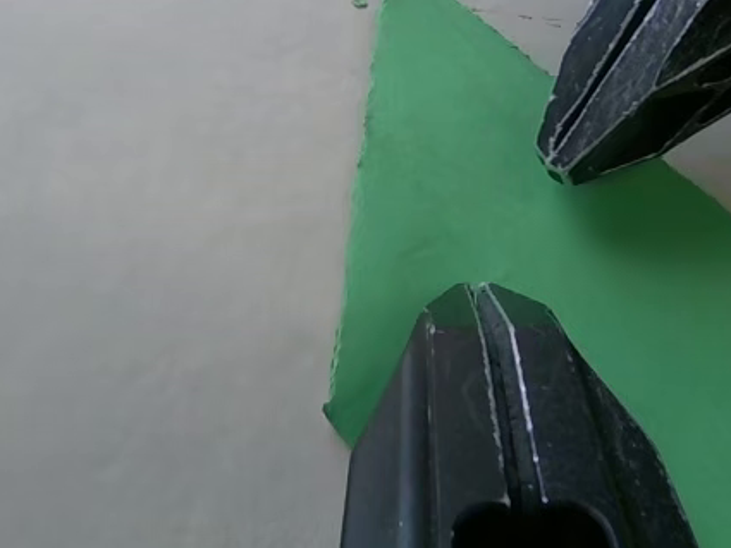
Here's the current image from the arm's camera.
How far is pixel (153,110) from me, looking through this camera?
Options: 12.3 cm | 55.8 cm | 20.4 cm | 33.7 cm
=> 12.3 cm
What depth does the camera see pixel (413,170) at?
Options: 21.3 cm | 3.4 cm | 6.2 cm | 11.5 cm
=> 11.5 cm
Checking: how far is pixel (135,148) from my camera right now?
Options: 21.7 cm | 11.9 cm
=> 11.9 cm
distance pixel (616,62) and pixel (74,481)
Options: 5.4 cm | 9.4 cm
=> 9.4 cm
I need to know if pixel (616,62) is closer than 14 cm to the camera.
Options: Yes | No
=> Yes
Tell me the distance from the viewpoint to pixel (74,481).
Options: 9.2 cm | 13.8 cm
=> 9.2 cm
